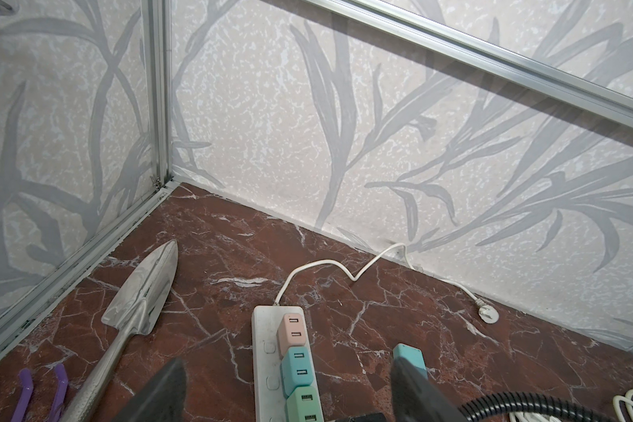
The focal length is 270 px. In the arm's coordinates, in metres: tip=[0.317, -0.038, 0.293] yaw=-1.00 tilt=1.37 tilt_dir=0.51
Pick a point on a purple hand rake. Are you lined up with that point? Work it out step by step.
Purple hand rake: at (16, 409)
Going straight down, the gripper lands: below the image
Error right in the image: about -0.209 m
Error up in the image: about 0.058 m
Image right, in the arm's axes = (cos(yaw), sin(yaw)) = (cos(-1.00), sin(-1.00)) = (0.540, -0.841)
Image up, in the arm's axes = (-sin(yaw), cos(yaw)) = (0.841, 0.540)
Move = error right * image right + error up * image up = -0.209 * (0.540, -0.841) + 0.058 * (0.841, 0.540) = (-0.064, 0.207) m
Target = tip + move = (0.317, -0.038) + (-0.064, 0.207) = (0.253, 0.169) m
Length of the move = sqrt((-0.064)^2 + 0.207^2) = 0.217 m
Lined up (within 0.02 m)? 0.217 >= 0.02, so no
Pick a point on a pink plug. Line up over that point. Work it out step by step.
Pink plug: at (293, 329)
Going straight down, the gripper lands: below the image
Error right in the image: about 0.068 m
Error up in the image: about 0.143 m
Image right, in the arm's axes = (cos(yaw), sin(yaw)) = (cos(-1.00), sin(-1.00)) = (0.540, -0.841)
Image up, in the arm's axes = (-sin(yaw), cos(yaw)) = (0.841, 0.540)
Move = error right * image right + error up * image up = 0.068 * (0.540, -0.841) + 0.143 * (0.841, 0.540) = (0.157, 0.020) m
Target = tip + move = (0.317, -0.038) + (0.157, 0.020) = (0.474, -0.018) m
Length of the move = sqrt(0.157^2 + 0.020^2) = 0.158 m
Lined up before moving (within 0.02 m)? 0.158 >= 0.02, so no
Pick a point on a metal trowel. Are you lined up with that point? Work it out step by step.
Metal trowel: at (144, 299)
Going straight down, the gripper lands: below the image
Error right in the image: about -0.133 m
Error up in the image: about 0.187 m
Image right, in the arm's axes = (cos(yaw), sin(yaw)) = (cos(-1.00), sin(-1.00)) = (0.540, -0.841)
Image up, in the arm's axes = (-sin(yaw), cos(yaw)) = (0.841, 0.540)
Move = error right * image right + error up * image up = -0.133 * (0.540, -0.841) + 0.187 * (0.841, 0.540) = (0.085, 0.213) m
Target = tip + move = (0.317, -0.038) + (0.085, 0.213) = (0.402, 0.175) m
Length of the move = sqrt(0.085^2 + 0.213^2) = 0.229 m
Lined up (within 0.02 m)? 0.229 >= 0.02, so no
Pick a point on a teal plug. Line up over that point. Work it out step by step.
Teal plug: at (297, 366)
Going straight down, the gripper lands: below the image
Error right in the image: about 0.073 m
Error up in the image: about 0.101 m
Image right, in the arm's axes = (cos(yaw), sin(yaw)) = (cos(-1.00), sin(-1.00)) = (0.540, -0.841)
Image up, in the arm's axes = (-sin(yaw), cos(yaw)) = (0.841, 0.540)
Move = error right * image right + error up * image up = 0.073 * (0.540, -0.841) + 0.101 * (0.841, 0.540) = (0.124, -0.007) m
Target = tip + move = (0.317, -0.038) + (0.124, -0.007) = (0.441, -0.045) m
Length of the move = sqrt(0.124^2 + (-0.007)^2) = 0.124 m
Lined up before moving (within 0.02 m)? 0.124 >= 0.02, so no
